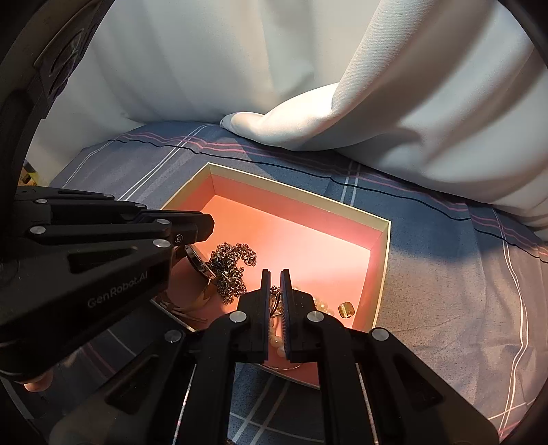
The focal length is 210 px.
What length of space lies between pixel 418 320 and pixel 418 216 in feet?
0.45

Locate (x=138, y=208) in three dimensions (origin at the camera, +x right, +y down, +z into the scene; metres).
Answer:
(-0.077, -0.007, 0.104)

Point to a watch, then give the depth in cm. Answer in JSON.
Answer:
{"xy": [199, 265], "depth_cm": 15.7}

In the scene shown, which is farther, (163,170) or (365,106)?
(163,170)

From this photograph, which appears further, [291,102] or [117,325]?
[291,102]

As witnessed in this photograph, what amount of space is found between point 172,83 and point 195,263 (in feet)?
1.17

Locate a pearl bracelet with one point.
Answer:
(277, 339)

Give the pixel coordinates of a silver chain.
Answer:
(231, 267)

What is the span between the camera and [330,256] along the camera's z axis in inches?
8.00

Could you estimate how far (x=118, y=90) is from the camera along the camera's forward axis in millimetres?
325

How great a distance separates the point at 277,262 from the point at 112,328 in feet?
0.59

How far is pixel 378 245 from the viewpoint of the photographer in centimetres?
17.7

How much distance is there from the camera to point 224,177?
22.6 centimetres

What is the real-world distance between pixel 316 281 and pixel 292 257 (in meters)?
0.03

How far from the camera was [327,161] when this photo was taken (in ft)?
1.00

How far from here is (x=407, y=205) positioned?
23.8 cm

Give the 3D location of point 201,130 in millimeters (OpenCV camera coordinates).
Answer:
(-148, -186, 385)

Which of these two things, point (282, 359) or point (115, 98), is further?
point (115, 98)

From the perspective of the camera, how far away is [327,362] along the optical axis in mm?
52

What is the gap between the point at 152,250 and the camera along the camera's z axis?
0.06 metres
